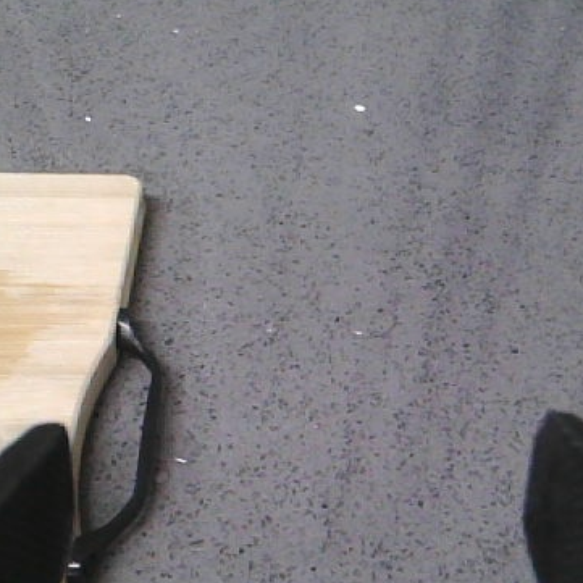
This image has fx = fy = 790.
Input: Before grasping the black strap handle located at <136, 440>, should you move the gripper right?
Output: no
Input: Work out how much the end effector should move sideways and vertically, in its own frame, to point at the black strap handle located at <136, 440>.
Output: Aligning the claw with the black strap handle located at <136, 440> in the gripper frame takes 6.5 centimeters left and 10.0 centimeters down.
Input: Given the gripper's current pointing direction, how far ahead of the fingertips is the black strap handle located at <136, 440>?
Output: The fingertips would come level with the black strap handle located at <136, 440> after a forward move of 16.1 centimeters.
